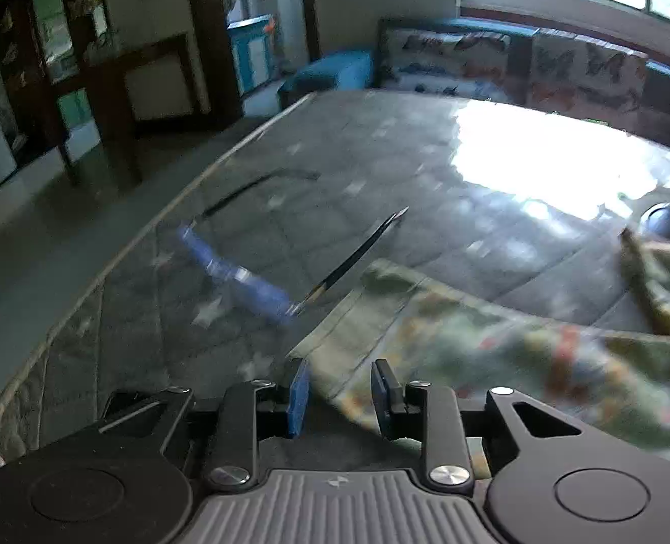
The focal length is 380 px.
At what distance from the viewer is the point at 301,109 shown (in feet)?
1.80

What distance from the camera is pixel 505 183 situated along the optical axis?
0.34m

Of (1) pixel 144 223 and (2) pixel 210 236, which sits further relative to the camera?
(1) pixel 144 223

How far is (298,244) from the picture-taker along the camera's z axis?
291 millimetres

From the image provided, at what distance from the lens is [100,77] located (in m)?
2.02

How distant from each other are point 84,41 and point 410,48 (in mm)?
2638

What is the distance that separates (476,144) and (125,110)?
2892 millimetres

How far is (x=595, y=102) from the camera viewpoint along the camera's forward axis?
129.0cm

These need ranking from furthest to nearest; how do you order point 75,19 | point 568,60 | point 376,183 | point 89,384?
point 75,19 → point 568,60 → point 376,183 → point 89,384

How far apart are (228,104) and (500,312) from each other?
8.684 ft

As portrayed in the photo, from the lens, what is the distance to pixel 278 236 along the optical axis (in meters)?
0.30

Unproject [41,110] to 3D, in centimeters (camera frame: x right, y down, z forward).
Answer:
(-295.9, -163.7, 265.9)

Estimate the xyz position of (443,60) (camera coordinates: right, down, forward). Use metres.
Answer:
(0.491, -0.966, 1.473)

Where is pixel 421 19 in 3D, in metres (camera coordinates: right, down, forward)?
(0.426, -1.258, 1.533)

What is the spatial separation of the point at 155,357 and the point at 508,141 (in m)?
0.44

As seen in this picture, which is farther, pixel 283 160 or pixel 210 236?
pixel 283 160

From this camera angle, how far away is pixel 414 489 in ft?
0.18

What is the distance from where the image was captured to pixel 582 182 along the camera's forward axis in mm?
339

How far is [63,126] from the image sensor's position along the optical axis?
292.2 cm

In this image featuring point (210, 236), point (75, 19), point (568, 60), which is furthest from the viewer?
point (75, 19)

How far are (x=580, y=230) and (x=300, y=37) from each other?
366.8 cm

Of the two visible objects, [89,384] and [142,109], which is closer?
[89,384]

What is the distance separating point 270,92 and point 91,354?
3.23 m
